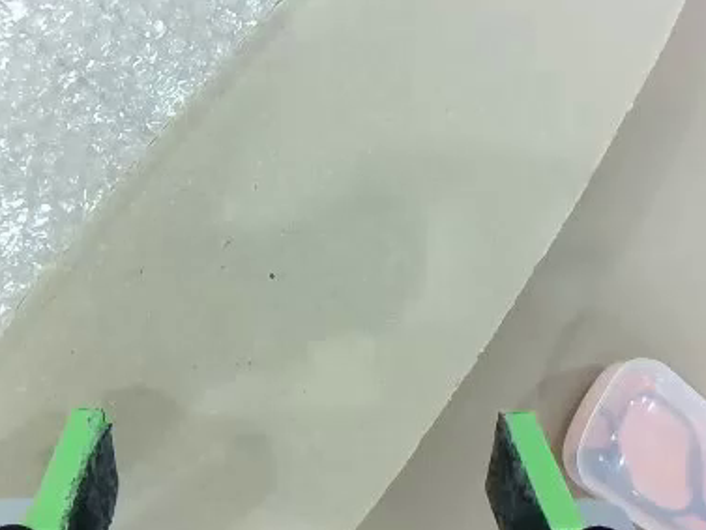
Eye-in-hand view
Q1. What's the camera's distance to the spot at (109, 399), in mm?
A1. 147mm

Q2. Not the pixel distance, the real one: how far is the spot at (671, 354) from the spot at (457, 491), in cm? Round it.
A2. 12cm

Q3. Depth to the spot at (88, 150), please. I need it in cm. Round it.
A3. 23cm

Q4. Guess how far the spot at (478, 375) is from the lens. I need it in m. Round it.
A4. 0.26m

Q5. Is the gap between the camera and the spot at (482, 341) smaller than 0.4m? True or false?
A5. true

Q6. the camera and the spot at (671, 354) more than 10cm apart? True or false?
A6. true

